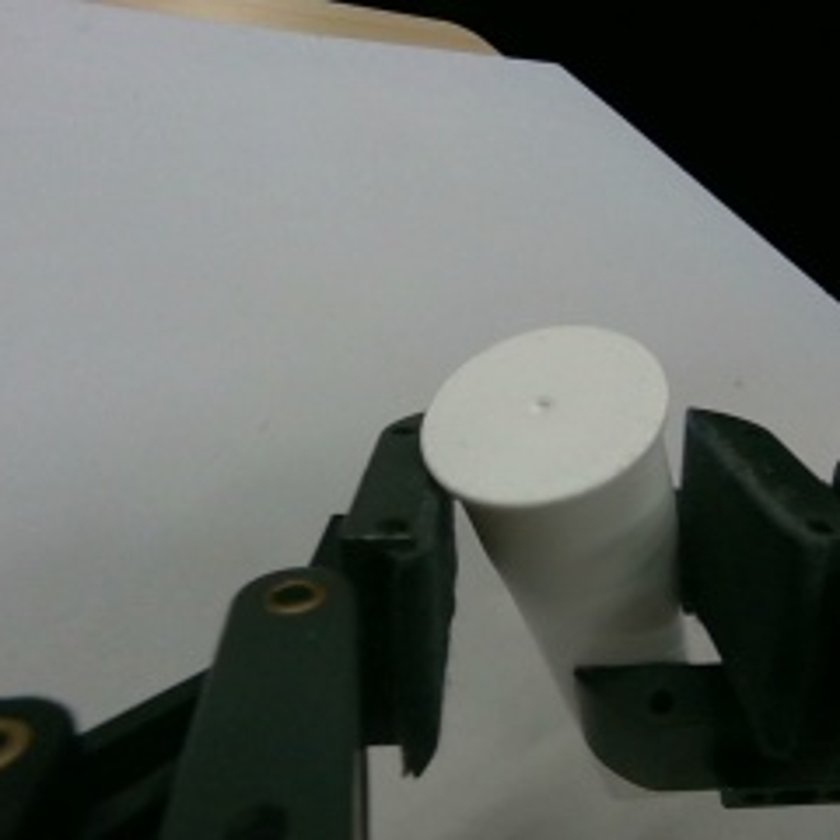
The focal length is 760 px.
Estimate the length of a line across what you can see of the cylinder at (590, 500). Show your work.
Real size ≈ 2.4 cm
Endpoints: (483, 552), (669, 462)
Apparent size = √((669 - 483)² + (552 - 462)²) = 207 px
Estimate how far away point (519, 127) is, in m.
0.437
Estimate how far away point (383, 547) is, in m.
0.075
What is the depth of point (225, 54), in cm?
34.5
